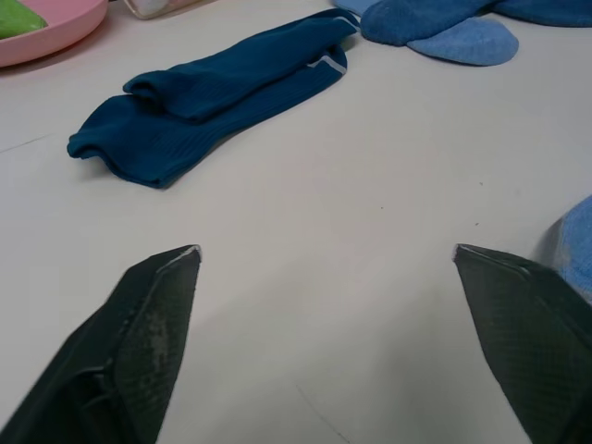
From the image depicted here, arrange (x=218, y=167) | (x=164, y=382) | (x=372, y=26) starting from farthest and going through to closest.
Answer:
1. (x=372, y=26)
2. (x=218, y=167)
3. (x=164, y=382)

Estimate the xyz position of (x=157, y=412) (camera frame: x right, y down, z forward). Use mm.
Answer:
(-26, 36, 69)

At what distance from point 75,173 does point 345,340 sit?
0.191 metres

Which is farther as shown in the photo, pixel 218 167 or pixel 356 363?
pixel 218 167

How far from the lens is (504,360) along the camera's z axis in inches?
3.06

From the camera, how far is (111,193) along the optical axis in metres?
0.206

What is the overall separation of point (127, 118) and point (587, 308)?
247 millimetres

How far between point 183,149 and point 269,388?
0.155 m

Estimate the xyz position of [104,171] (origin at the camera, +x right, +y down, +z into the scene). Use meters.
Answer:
(-0.117, -0.031, 0.221)

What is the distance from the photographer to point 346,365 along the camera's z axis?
12.9 cm

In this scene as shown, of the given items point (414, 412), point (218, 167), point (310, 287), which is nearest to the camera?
point (414, 412)

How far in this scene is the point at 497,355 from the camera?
0.264 ft

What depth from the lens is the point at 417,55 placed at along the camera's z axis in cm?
29.3

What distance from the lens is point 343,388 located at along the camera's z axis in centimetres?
12.4

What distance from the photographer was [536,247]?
0.157 meters

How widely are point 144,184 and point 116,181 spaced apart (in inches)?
0.70

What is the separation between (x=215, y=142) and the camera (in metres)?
0.231

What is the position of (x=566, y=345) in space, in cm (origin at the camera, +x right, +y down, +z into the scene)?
(4.5, 2.1, 6.0)

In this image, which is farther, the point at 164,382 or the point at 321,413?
the point at 321,413

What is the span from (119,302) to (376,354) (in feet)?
0.307

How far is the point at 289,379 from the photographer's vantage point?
0.126 m

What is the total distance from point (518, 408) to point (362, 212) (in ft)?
0.383
